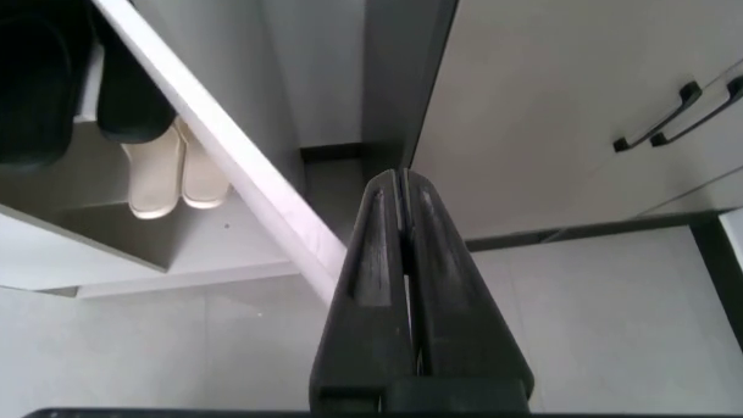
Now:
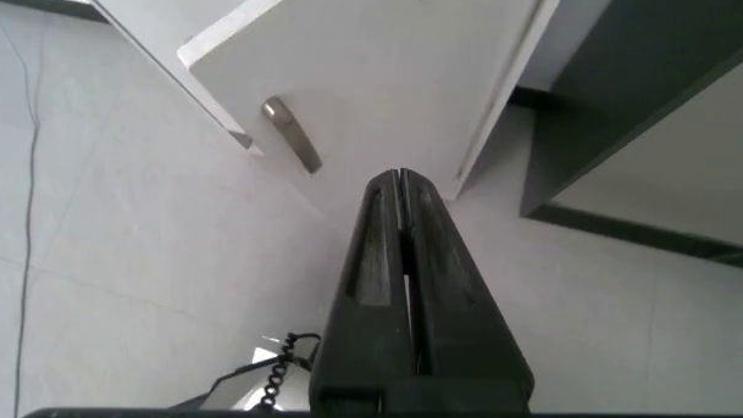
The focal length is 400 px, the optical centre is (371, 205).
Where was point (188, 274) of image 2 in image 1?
out of view
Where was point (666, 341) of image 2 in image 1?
[537, 337]
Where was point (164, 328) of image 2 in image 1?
out of view
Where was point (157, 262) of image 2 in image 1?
out of view
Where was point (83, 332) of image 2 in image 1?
out of view
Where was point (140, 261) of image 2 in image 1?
out of view
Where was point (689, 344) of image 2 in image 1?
[555, 330]
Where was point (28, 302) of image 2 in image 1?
out of view
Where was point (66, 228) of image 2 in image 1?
out of view
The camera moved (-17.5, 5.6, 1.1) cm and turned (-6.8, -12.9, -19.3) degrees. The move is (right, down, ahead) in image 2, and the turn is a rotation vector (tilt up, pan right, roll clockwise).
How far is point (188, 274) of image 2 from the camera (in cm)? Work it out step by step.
Same point in image 1: out of view, so can't triangulate
Depth by eye ≈ 108.8 cm
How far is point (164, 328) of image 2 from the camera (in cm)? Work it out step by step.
Same point in image 1: out of view, so can't triangulate
Depth by eye ≈ 106.8 cm
